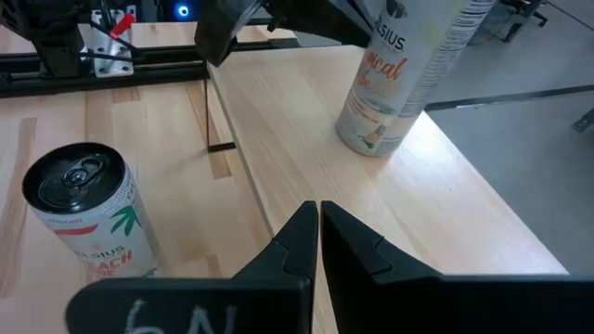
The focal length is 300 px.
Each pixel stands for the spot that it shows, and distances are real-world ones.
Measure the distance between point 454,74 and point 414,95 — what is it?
2.55 m

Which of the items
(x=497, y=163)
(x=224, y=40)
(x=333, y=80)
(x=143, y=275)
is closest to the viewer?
(x=224, y=40)

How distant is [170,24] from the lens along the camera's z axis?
592 mm

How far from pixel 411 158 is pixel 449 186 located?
0.04 metres

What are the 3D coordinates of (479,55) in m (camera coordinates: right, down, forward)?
(1.646, -0.982, 2.675)

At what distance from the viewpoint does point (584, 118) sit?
2.15 meters

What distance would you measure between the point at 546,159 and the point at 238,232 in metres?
2.28

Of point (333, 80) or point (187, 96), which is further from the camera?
point (187, 96)

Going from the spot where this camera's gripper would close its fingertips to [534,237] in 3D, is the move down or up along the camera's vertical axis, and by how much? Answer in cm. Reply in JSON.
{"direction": "down", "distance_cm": 3.8}

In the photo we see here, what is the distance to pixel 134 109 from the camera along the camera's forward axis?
437mm

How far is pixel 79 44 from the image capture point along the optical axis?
16.48 inches

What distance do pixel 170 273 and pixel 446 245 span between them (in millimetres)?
259

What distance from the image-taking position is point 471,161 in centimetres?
176.7

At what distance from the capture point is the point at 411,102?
0.21 metres

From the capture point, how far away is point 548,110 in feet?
7.44

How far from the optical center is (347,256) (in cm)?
7.3

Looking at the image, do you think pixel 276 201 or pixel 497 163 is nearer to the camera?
pixel 276 201

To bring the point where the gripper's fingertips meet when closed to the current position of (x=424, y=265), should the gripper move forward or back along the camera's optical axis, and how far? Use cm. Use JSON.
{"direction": "back", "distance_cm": 4.6}

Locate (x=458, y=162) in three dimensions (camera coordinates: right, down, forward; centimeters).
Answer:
(14.7, -0.2, 27.1)

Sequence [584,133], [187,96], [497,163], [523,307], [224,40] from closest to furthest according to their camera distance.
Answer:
[523,307] < [224,40] < [187,96] < [497,163] < [584,133]

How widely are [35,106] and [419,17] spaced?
1.596ft

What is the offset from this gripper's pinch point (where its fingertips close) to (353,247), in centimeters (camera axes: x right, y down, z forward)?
(0.3, 0.1, -3.8)

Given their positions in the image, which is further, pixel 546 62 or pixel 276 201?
pixel 546 62

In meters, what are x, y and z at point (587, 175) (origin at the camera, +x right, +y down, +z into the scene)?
(1.821, 0.068, 1.861)

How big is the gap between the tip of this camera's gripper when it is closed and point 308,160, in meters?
0.13

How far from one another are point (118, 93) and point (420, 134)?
427 mm

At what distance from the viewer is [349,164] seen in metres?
0.25
